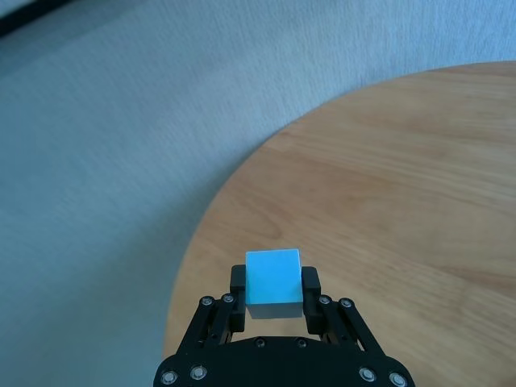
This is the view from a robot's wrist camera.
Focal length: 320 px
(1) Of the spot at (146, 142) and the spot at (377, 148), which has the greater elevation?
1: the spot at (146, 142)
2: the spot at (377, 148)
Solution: 1
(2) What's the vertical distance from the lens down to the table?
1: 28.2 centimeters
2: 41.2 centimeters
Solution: 1
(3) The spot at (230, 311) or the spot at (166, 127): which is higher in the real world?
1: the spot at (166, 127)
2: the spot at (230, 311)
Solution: 2
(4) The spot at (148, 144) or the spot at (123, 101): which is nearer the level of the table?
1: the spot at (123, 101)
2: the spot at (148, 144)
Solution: 2
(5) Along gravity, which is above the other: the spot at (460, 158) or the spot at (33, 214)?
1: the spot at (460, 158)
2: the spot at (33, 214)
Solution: 2
